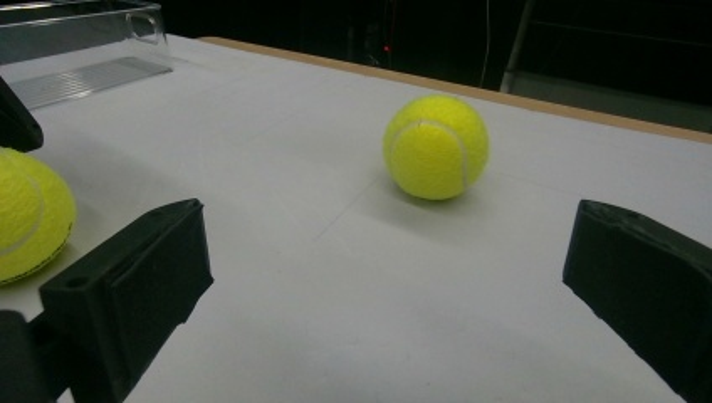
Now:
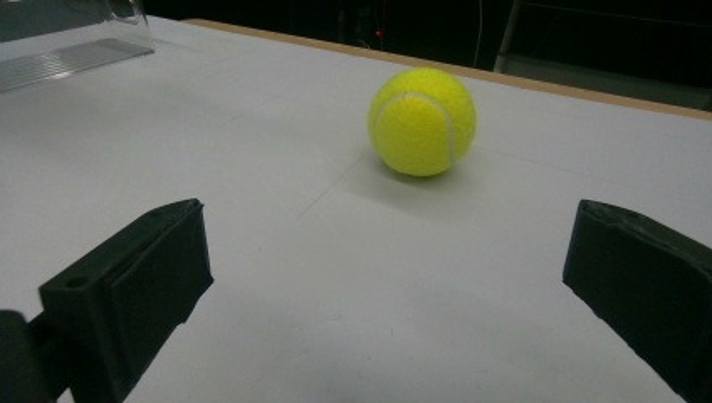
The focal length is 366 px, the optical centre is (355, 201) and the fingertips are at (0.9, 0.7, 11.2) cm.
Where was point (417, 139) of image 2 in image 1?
[431, 165]
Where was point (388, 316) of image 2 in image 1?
[404, 340]
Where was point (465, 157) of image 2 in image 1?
[478, 181]
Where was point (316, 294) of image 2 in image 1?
[333, 317]
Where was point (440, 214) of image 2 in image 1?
[454, 238]
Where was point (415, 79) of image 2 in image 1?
[430, 107]
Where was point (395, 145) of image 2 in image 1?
[410, 170]
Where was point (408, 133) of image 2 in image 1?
[423, 159]
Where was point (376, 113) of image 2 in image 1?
[392, 139]
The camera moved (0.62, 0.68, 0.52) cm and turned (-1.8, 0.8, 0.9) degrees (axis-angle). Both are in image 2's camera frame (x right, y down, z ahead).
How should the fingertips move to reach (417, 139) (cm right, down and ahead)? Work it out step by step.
Same point in image 1: (431, 165)
Lens distortion: small
With the camera's turn undone = (431, 165) rotated by (1.8, -0.8, -0.9) degrees = (425, 152)
Parallax in y = 152 − 139 = 13 px
Pixels from centre = 152 − 201 = -49 px
Depth = (focal length × move down − pixels from centre × move ahead) ÷ parallax = (366 × 0.68 − (-49) × 0.52) ÷ 13 = (248.88 − (-25.48)) ÷ 13 = 274.36 ÷ 13 = 21.1 cm
Right of the camera = (x − centre x) × depth ÷ focal length = (417 − 355) × 21.1 ÷ 366 = 3.6 cm
Down from the camera = (y − centre y) × depth ÷ focal length = (139 − 201) × 21.1 ÷ 366 = -3.6 cm
Offset = (right, down, depth) − fingertips = (3.6, -3.6, 21.1) − (0.9, 0.7, 11.2) = (2.7, -4.3, 9.9) cm
Between the fingers? no
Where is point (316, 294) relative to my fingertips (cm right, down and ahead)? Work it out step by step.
Same point in image 1: (333, 317)
Lens distortion: small
With the camera's turn undone = (333, 317) rotated by (1.8, -0.8, -0.9) degrees = (330, 305)
Parallax in x = 330 − 316 = 14 px
Pixels from centre = 330 − 355 = -25 px
Depth = (focal length × move right − pixels from centre × move ahead) ÷ parallax = (366 × 0.62 − (-25) × 0.52) ÷ 14 = (226.92 − (-13)) ÷ 14 = 239.92 ÷ 14 = 17.1 cm
Right of the camera = (x − centre x) × depth ÷ focal length = (316 − 355) × 17.1 ÷ 366 = -1.8 cm
Down from the camera = (y − centre y) × depth ÷ focal length = (294 − 201) × 17.1 ÷ 366 = 4.3 cm
Offset = (right, down, depth) − fingertips = (-1.8, 4.3, 17.1) − (0.9, 0.7, 11.2) = (-2.7, 3.6, 5.9) cm
Between the fingers? no
